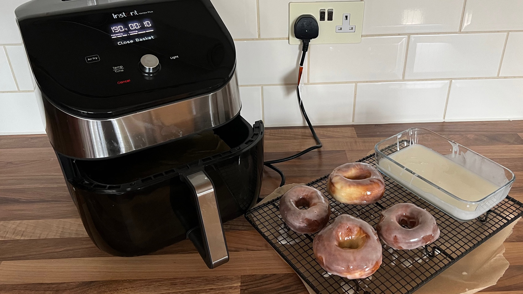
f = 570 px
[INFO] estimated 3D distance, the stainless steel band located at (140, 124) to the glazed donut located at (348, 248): 32.3 cm
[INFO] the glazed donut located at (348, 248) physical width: 9.0 cm
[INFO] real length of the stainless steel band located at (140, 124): 25.6 cm
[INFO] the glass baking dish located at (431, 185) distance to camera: 84.0 cm
